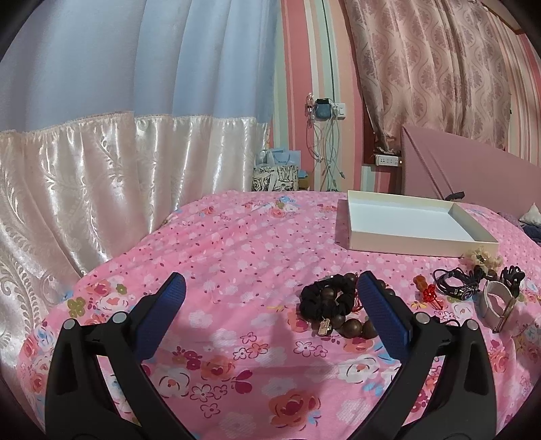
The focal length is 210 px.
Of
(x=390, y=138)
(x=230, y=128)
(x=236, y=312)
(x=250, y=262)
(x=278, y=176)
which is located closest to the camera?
(x=236, y=312)

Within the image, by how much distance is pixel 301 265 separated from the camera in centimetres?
28.1

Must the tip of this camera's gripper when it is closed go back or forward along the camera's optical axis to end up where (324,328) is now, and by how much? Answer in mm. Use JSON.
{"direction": "forward", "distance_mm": 36}

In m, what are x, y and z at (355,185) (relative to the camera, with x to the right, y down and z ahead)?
(0.510, -0.184, 1.174)

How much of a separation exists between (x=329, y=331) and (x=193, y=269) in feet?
0.630

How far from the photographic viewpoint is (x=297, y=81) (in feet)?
3.362

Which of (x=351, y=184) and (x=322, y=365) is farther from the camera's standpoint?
(x=351, y=184)

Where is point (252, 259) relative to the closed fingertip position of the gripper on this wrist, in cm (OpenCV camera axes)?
(-2.5, 2.7, 16.3)

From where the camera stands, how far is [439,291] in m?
0.192

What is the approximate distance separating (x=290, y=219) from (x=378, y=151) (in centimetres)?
96.2

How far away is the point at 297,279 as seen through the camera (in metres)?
0.253

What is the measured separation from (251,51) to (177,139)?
440mm

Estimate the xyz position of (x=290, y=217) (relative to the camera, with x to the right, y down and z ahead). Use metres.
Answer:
(0.043, 0.002, 0.429)

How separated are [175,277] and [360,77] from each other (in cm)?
126.9

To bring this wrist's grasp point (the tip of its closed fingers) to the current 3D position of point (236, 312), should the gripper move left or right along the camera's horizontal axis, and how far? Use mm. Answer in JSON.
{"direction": "left", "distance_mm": 35}

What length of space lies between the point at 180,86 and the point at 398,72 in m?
1.140

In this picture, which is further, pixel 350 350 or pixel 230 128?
pixel 230 128

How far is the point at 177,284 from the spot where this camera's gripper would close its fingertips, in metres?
0.059

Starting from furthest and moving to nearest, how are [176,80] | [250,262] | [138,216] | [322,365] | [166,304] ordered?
[176,80] → [138,216] → [250,262] → [322,365] → [166,304]

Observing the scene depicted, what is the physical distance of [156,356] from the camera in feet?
0.459

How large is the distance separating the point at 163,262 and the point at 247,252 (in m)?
0.125

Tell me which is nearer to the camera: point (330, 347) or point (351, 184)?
point (330, 347)

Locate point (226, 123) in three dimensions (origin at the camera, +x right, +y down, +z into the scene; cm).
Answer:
(-14.2, -30.4, 62.8)

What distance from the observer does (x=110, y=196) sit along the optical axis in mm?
268

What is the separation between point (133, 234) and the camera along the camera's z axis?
0.338 metres

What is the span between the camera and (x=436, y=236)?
0.321m

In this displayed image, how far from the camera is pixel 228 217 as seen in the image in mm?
423
